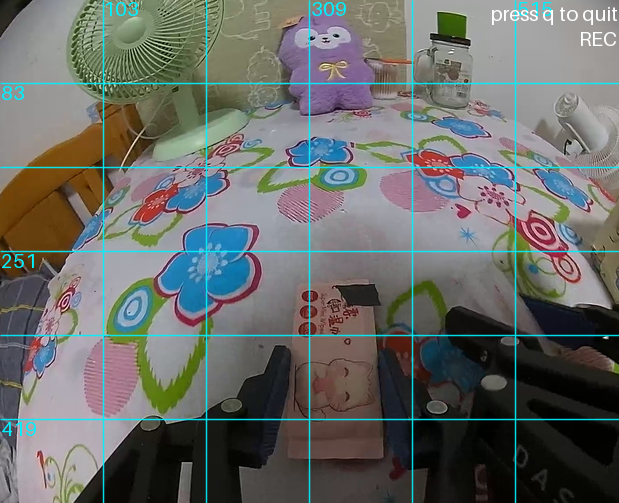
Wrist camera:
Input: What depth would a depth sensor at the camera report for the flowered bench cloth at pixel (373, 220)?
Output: About 19.3 centimetres
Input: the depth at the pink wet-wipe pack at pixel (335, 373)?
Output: About 10.9 centimetres
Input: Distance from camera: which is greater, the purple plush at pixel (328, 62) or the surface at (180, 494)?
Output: The purple plush at pixel (328, 62)
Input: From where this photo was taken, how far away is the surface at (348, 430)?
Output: About 9.2 centimetres
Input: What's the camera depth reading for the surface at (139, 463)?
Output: About 4.4 centimetres
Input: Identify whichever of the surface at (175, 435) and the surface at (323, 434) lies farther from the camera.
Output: The surface at (323, 434)
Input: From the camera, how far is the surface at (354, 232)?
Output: About 18.6 centimetres
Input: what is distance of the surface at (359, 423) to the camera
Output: About 9.3 centimetres
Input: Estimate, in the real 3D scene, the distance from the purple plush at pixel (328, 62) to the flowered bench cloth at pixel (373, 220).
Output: About 31.1 centimetres
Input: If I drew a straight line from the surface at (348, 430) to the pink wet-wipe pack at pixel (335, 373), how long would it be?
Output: About 2.6 centimetres
